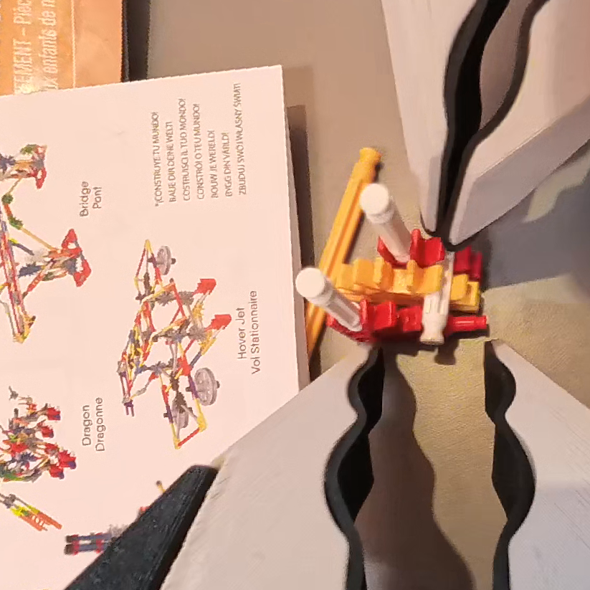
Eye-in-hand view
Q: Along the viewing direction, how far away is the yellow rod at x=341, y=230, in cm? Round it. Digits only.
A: 16
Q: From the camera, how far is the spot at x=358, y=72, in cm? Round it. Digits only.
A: 18
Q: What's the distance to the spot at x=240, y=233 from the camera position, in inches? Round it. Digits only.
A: 6
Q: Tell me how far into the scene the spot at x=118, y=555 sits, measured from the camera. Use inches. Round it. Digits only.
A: 3
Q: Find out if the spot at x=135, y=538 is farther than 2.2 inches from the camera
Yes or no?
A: yes
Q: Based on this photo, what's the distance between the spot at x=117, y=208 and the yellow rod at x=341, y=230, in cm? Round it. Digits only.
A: 6
